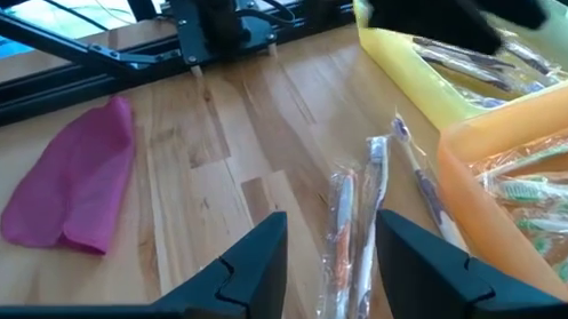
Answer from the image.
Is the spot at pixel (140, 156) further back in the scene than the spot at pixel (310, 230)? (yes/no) yes
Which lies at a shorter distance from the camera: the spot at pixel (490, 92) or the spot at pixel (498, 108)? the spot at pixel (498, 108)
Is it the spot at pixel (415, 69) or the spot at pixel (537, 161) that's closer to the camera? the spot at pixel (537, 161)
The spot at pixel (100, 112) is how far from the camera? about 46.0 centimeters
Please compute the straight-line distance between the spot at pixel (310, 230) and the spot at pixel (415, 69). about 19.8 centimeters
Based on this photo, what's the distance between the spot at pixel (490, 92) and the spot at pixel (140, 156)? about 39.3 centimeters
